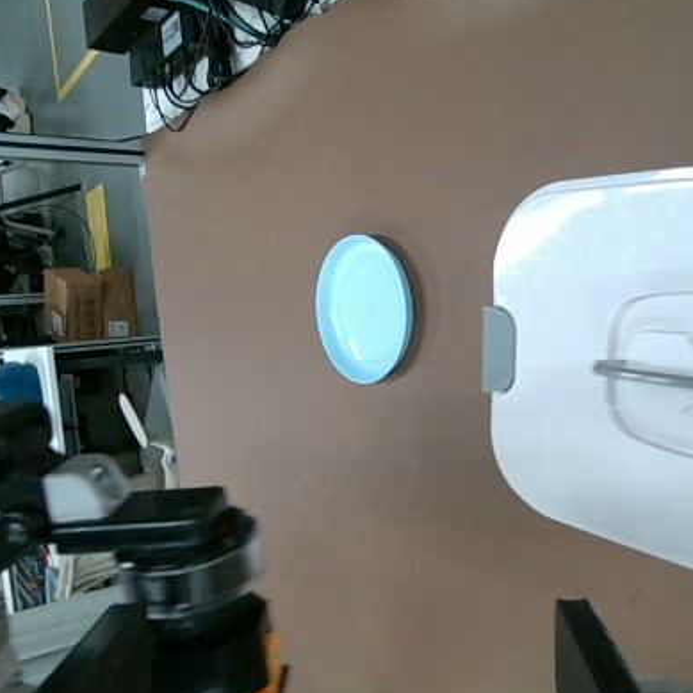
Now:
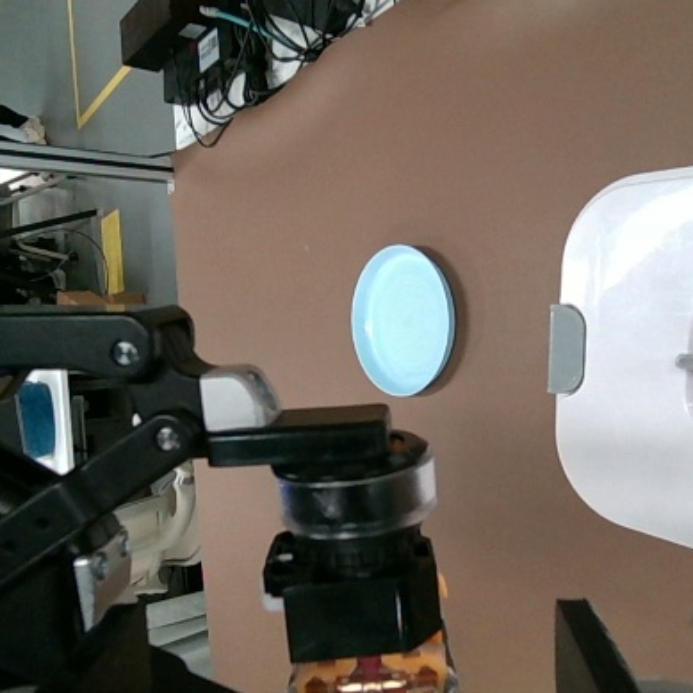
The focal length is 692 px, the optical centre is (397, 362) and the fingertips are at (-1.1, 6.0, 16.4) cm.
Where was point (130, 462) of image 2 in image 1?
out of view
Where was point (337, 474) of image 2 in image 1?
[170, 561]
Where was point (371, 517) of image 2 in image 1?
[201, 596]
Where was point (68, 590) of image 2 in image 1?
out of view
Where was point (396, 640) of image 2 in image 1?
out of view
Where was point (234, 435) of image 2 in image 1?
[76, 526]
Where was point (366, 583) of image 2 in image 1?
[196, 653]
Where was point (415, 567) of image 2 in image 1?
[246, 633]
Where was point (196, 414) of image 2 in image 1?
[42, 508]
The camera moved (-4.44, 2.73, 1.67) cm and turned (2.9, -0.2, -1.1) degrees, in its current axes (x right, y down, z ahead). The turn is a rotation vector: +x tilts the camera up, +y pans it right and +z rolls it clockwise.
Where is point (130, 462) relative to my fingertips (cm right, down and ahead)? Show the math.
In image 1: out of view, so can't triangulate
Depth ≈ 16.3 cm
Right of the camera = (x − centre x) × depth / focal length = (130 − 397) × 16.3 / 692 = -6.3 cm
Down from the camera = (y − centre y) × depth / focal length = (462 − 362) × 16.3 / 692 = 2.4 cm
Offset = (right, down, depth) − fingertips = (-6.3, 2.4, 16.3) − (-1.1, 6.0, 16.4) = (-5.2, -3.6, -0.1) cm
Between the fingers? no
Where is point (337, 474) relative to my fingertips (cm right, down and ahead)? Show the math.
In image 1: (170, 561)
Lens distortion: small
With the camera's turn undone = (170, 561) rotated by (-2.9, 0.2, 1.1) degrees = (165, 595)
Parallax in x = 165 − 337 = -172 px
Pixels from centre = 165 − 397 = -232 px
Depth = (focal length × move right − pixels from centre × move ahead) / parallax = (692 × (-4.44) − (-232) × 1.67) / (-172) = (-3072.48 − (-387.44)) / (-172) = -2685.04 / (-172) = 15.6 cm
Right of the camera = (x − centre x) × depth / focal length = (337 − 397) × 15.6 / 692 = -1.4 cm
Down from the camera = (y − centre y) × depth / focal length = (474 − 362) × 15.6 / 692 = 2.5 cm
Offset = (right, down, depth) − fingertips = (-1.4, 2.5, 15.6) − (-1.1, 6.0, 16.4) = (-0.3, -3.5, -0.8) cm
Between the fingers? no
